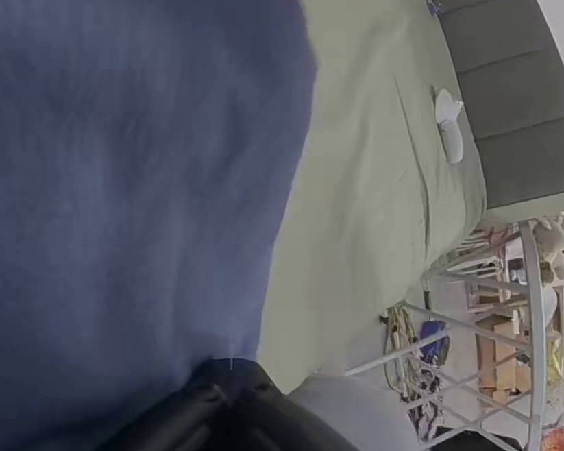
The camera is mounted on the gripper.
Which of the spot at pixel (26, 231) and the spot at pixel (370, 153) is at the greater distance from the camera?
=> The spot at pixel (370, 153)
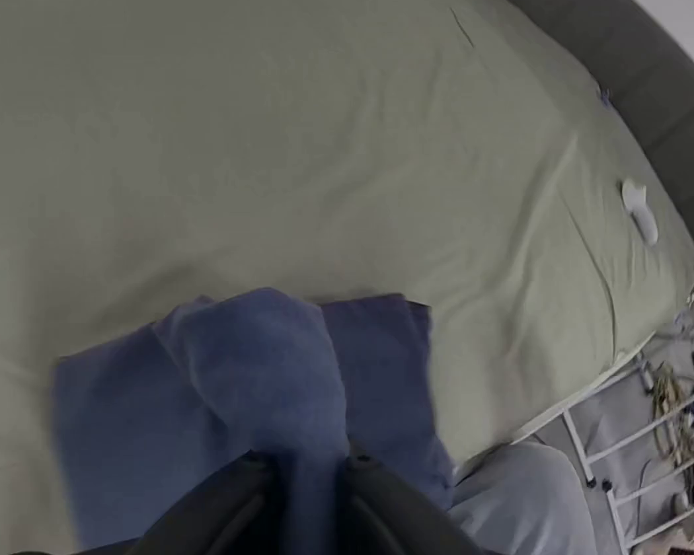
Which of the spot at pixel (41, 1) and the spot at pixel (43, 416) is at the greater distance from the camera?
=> The spot at pixel (41, 1)
